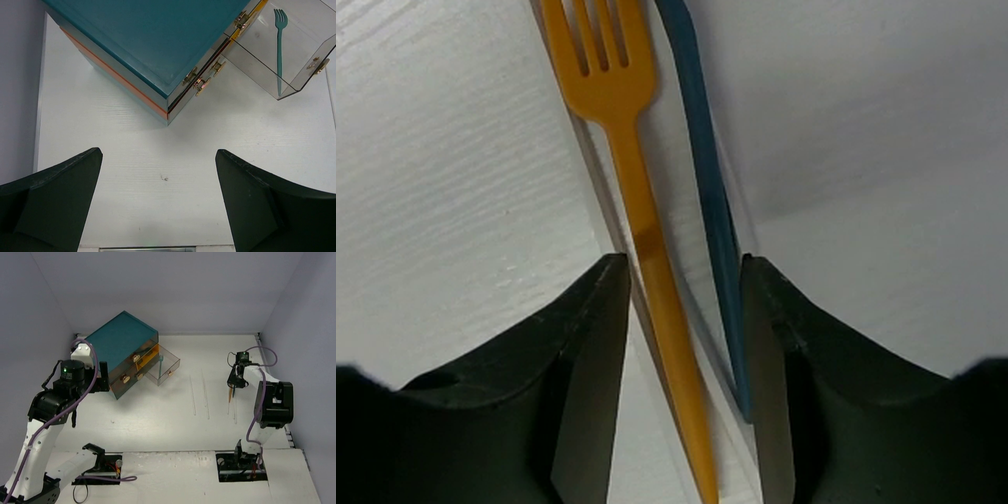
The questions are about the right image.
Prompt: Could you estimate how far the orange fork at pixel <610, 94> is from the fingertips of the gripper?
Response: About 4.5 centimetres straight-line.

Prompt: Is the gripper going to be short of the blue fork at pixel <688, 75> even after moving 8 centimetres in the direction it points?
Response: No.

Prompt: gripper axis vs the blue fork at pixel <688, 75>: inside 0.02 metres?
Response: No.

